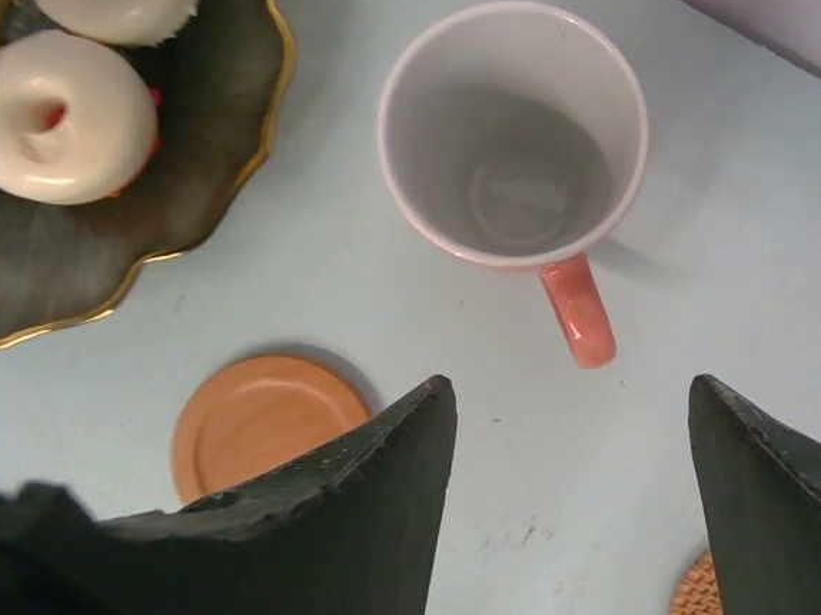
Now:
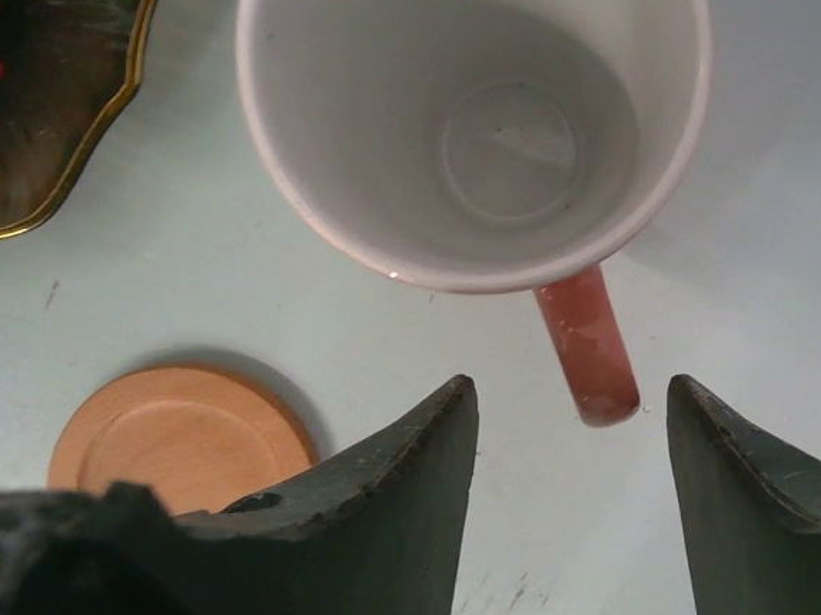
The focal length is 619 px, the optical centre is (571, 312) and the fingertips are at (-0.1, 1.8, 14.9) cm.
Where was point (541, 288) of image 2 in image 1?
[547, 269]
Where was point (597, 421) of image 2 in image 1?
[588, 362]
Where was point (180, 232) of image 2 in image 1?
[276, 257]
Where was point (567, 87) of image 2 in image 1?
[561, 149]
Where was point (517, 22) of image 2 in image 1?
[528, 106]
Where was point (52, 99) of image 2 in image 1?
[198, 163]
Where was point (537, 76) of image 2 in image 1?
[539, 141]
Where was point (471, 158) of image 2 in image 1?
[493, 198]
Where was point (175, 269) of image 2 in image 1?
[271, 284]
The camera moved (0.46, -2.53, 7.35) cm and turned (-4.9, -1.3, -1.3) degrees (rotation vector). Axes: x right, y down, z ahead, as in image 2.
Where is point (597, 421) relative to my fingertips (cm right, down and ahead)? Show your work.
Match in image 1: (588, 362)
Lens distortion: small
Without the rotation = (588, 362) rotated by (4.9, 1.3, 1.3) degrees = (601, 310)
Disparity in y = 310 - 421 = -111 px
Pixels from centre = 310 - 312 = -2 px
Depth = (focal length * move down - pixels from centre * move ahead) / disparity = (619 * (-2.53) - (-2) * 7.35) / (-111) = (-1566.07 - (-14.7)) / (-111) = -1551.37 / (-111) = 14.0 cm
Right of the camera = (x - centre x) * depth / focal length = (597 - 571) * 14.0 / 619 = 0.6 cm
Down from the camera = (y - centre y) * depth / focal length = (421 - 312) * 14.0 / 619 = 2.5 cm
From the fingertips = (right, down, depth) - fingertips = (0.6, 2.5, 14.0) - (-0.1, 1.8, 14.9) = (0.7, 0.7, -0.9) cm
Is that point where the fingertips would close? yes
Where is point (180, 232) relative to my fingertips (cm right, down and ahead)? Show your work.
Match in image 1: (276, 257)
Lens distortion: small
Without the rotation = (276, 257) rotated by (4.9, 1.3, 1.3) degrees = (292, 197)
Disparity in x = 292 - 180 = 112 px
Pixels from centre = 292 - 571 = -279 px
Depth = (focal length * move right - pixels from centre * move ahead) / disparity = (619 * 0.46 - (-279) * 7.35) / 112 = (284.74 - (-2050.65)) / 112 = 2335.39 / 112 = 20.9 cm
Right of the camera ≈ -13.4 cm
Down from the camera ≈ -2.7 cm
From the fingertips = (right, down, depth) - fingertips = (-13.4, -2.7, 20.9) - (-0.1, 1.8, 14.9) = (-13.3, -4.5, 6.0) cm
Is that point where the fingertips would close? no
